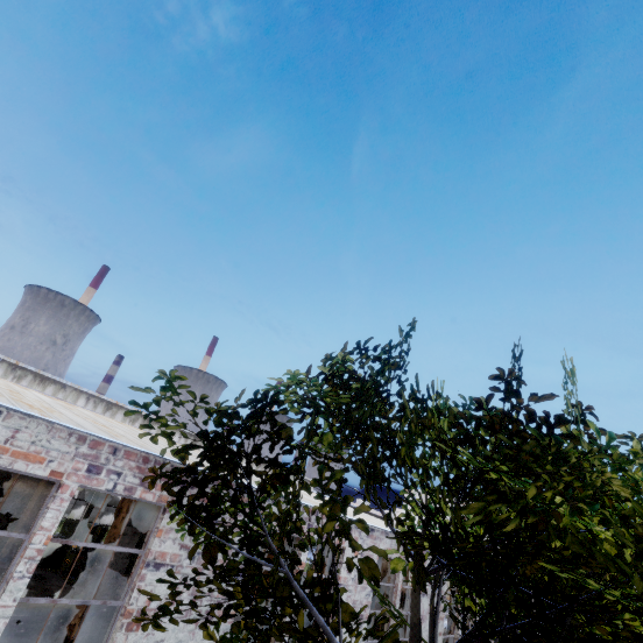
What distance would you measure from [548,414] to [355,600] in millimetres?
9845

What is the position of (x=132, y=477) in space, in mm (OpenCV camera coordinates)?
(-3366, 2767, 6642)

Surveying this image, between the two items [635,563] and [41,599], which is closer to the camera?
[635,563]

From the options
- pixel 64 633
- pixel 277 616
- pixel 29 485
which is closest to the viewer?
pixel 277 616

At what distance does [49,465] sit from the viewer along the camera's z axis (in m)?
5.71

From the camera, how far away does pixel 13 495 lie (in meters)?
14.6

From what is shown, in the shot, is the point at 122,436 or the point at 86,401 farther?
the point at 86,401

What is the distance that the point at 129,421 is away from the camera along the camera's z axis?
28014mm

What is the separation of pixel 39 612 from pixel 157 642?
8.19 meters

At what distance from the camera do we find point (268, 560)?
5.10m

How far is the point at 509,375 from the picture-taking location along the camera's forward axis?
13.3ft

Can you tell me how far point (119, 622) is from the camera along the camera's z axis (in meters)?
6.34

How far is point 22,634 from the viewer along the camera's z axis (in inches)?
397

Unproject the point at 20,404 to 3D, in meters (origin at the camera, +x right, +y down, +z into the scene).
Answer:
(-4.84, 1.34, 5.95)

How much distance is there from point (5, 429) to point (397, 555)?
12.7 metres

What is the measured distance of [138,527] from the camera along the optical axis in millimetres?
9488

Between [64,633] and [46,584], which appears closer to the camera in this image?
[64,633]

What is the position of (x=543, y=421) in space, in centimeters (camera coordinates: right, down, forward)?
(219, 98, 374)

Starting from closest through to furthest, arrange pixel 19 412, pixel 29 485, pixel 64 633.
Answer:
1. pixel 19 412
2. pixel 64 633
3. pixel 29 485

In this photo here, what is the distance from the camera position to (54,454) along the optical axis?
5.76m

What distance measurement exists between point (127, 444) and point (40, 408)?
67.6 inches

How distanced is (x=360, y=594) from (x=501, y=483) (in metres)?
10.1

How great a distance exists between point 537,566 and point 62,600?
682 cm
